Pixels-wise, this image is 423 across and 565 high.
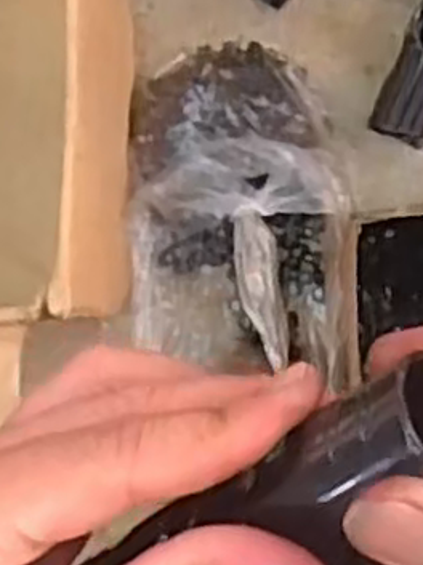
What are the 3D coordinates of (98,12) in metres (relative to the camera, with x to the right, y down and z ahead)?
(-0.056, -0.135, 0.533)

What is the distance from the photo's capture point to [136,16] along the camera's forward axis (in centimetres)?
63.8

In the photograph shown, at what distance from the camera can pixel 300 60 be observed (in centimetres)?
63.3

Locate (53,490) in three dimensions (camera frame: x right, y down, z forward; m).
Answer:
(-0.034, 0.045, 0.234)

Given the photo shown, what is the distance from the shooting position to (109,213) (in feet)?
1.822

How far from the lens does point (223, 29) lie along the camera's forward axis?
24.97 inches

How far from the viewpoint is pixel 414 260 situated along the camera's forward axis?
24.07 inches

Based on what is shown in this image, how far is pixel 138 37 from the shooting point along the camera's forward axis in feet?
2.091

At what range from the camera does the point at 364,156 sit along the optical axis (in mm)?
633

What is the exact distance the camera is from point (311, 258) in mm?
627

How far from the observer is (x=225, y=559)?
23.3cm

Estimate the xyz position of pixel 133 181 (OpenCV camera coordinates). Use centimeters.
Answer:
(-4.4, -5.8, 61.4)
